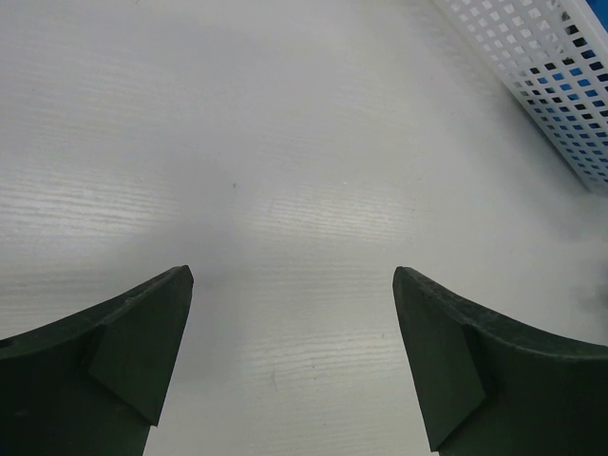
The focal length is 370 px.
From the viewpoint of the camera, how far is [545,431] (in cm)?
6.1

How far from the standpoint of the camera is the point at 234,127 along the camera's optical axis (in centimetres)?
24.3

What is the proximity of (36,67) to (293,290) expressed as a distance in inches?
7.84

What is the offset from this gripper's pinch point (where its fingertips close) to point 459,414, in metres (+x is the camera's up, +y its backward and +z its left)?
(-0.028, 0.060, -0.043)

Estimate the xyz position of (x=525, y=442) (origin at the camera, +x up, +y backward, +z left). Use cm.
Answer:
(-3.8, -6.7, -4.0)

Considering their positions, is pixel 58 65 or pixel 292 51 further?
pixel 292 51

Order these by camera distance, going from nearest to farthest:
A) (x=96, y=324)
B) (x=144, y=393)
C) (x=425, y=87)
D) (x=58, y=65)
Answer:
(x=96, y=324), (x=144, y=393), (x=58, y=65), (x=425, y=87)

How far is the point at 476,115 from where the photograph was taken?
31.9 centimetres

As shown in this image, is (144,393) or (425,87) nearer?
(144,393)

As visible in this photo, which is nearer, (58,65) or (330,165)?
(58,65)

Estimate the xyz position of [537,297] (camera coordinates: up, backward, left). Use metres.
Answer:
(-0.061, -0.346, -0.217)

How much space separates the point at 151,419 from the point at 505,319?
105mm

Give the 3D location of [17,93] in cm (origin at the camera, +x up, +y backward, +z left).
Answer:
(7.6, -20.0, 15.7)

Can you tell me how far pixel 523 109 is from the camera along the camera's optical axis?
340mm

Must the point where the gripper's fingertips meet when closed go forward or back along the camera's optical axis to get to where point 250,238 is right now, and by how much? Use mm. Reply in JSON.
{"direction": "forward", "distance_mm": 97}

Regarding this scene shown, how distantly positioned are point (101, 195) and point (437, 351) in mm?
199

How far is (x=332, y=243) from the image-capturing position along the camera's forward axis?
269 mm

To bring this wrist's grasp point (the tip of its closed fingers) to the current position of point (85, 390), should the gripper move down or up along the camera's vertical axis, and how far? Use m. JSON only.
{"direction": "down", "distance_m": 0.018}

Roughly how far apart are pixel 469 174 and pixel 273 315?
204 millimetres

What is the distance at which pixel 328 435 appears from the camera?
267mm

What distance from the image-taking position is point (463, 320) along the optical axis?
0.292 feet

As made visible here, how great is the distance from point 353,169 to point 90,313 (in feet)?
0.696

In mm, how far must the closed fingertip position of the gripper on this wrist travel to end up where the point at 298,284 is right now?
111

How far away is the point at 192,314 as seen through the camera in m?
0.233

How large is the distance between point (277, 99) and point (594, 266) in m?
0.360

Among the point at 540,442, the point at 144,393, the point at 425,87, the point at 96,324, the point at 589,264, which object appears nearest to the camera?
the point at 540,442

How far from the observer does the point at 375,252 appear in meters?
0.282
